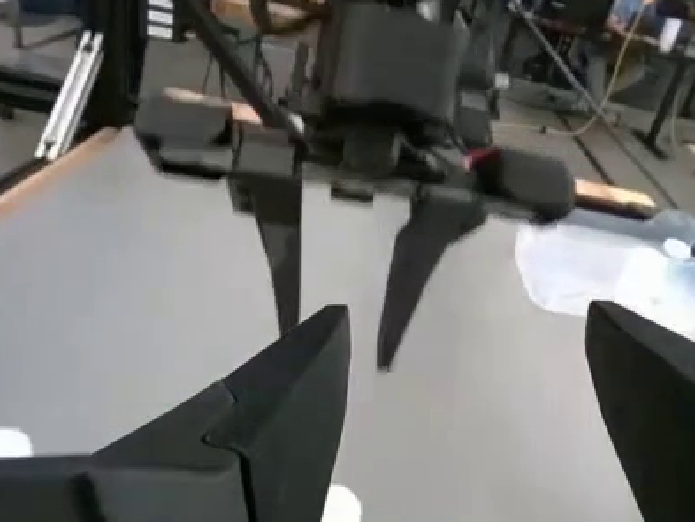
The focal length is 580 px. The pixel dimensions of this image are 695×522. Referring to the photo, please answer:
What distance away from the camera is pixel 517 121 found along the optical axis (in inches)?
156.70

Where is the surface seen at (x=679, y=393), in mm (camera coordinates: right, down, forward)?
(44, 18, 71)

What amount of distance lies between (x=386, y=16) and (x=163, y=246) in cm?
37.9

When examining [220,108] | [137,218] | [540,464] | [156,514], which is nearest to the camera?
[156,514]

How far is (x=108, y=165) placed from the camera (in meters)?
0.633

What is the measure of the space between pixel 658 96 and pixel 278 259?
4.847 m

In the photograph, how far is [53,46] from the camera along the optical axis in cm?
300.7

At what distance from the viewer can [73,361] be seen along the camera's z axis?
1.283 ft

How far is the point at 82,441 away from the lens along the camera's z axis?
34.2cm

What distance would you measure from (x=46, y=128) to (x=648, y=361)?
0.678m

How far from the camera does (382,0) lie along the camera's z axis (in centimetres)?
22.6

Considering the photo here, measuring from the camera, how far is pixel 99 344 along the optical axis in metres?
0.408

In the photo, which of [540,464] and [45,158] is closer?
[540,464]

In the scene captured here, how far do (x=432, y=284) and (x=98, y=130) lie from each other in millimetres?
446

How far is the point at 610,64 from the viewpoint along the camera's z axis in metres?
3.797

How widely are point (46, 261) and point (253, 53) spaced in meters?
1.378

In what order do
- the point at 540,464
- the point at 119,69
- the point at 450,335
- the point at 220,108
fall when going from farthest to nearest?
the point at 119,69 > the point at 450,335 > the point at 540,464 > the point at 220,108

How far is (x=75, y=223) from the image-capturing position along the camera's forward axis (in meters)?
0.530

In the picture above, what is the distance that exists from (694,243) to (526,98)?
415.3 centimetres

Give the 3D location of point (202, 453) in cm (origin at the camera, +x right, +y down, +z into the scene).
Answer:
(-1.4, 1.9, 5.9)

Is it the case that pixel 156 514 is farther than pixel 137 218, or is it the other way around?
pixel 137 218

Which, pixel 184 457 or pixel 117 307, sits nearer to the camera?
pixel 184 457

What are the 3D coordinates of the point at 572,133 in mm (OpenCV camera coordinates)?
(1649, -934, 3991)
